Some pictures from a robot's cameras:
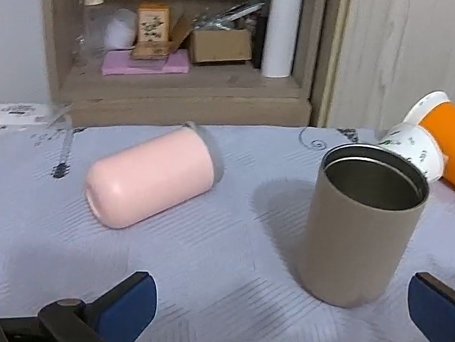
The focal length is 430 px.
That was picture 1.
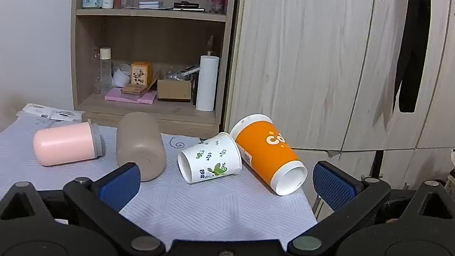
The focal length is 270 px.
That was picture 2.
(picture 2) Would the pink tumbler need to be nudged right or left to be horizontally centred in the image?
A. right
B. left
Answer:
A
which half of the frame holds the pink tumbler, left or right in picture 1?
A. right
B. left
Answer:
B
